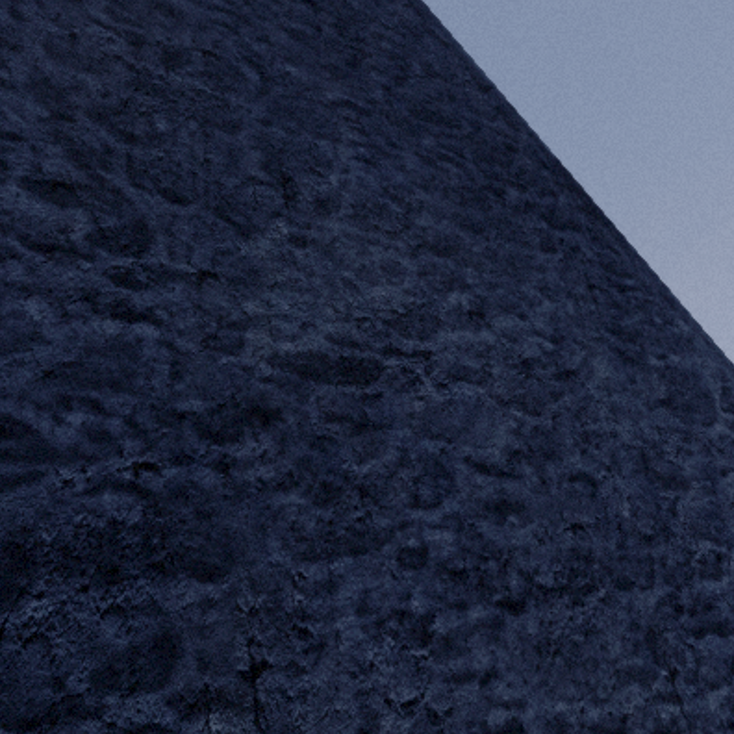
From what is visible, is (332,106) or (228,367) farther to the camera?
(332,106)

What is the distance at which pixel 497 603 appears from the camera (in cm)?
240

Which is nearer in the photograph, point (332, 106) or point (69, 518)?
point (69, 518)

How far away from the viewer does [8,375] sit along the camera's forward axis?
5.52ft

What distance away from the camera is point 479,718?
2.19m

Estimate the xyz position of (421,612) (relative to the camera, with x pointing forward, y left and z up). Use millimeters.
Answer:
(2206, -183, -870)

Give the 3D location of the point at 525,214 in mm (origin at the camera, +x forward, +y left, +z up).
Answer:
(3433, -878, 873)

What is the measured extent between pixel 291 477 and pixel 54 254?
1119mm

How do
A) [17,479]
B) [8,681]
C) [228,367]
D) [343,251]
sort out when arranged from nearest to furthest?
[8,681] → [17,479] → [228,367] → [343,251]

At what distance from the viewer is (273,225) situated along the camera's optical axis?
2.45 meters

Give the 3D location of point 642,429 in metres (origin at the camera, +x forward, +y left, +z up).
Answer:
(3.27, -1.40, -0.31)

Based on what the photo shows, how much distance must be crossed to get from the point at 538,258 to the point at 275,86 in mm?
1668

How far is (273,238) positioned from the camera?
2.43 m

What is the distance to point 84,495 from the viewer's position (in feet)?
5.62

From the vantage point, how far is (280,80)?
2.78 meters

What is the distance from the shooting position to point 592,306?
11.3 feet

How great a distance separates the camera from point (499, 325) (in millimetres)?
2979

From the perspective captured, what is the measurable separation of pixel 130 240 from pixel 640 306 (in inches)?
116

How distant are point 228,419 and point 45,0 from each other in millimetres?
1828

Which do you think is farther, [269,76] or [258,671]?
[269,76]

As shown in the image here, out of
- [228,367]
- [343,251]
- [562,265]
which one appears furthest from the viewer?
[562,265]

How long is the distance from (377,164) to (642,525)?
7.02 feet

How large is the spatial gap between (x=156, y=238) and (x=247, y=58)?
117 cm
